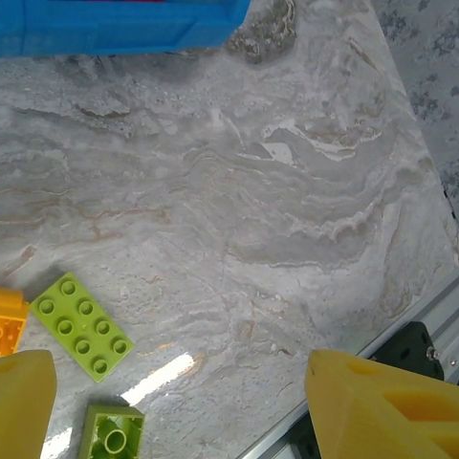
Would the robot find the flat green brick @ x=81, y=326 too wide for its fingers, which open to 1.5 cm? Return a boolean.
true

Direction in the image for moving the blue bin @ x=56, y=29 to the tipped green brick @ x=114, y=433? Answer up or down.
down

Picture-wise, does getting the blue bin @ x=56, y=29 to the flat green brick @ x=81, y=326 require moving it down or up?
down

